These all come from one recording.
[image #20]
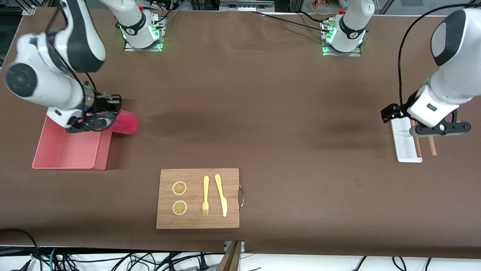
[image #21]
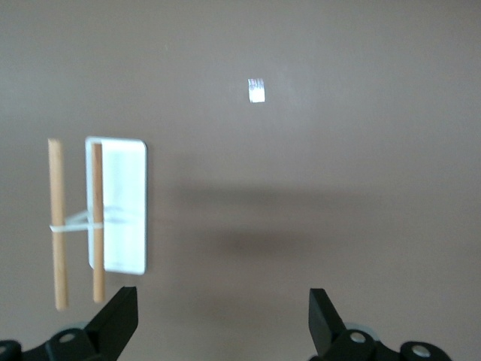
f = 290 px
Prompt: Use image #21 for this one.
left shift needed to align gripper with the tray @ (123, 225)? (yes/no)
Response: Yes

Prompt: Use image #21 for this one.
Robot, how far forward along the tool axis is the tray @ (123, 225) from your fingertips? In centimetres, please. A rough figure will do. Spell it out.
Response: Thirty-five centimetres

